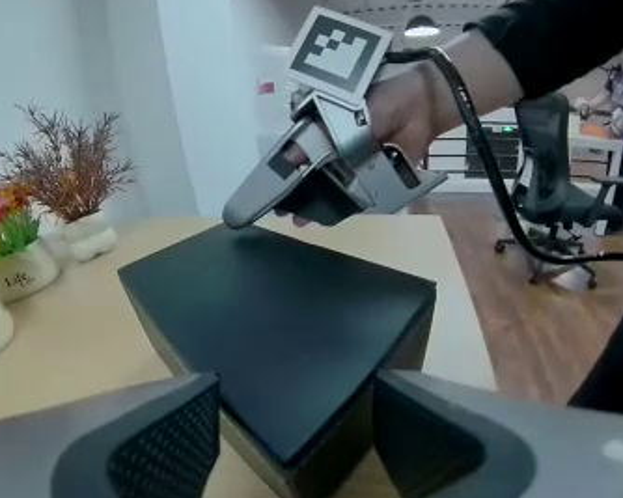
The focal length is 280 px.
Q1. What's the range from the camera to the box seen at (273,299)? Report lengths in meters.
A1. 0.133 meters

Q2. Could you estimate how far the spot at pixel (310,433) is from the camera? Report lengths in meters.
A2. 0.088 meters

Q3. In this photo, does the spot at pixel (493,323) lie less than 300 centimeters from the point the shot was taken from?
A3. Yes

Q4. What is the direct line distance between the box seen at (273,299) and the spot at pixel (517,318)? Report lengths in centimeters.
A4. 158.8 centimeters

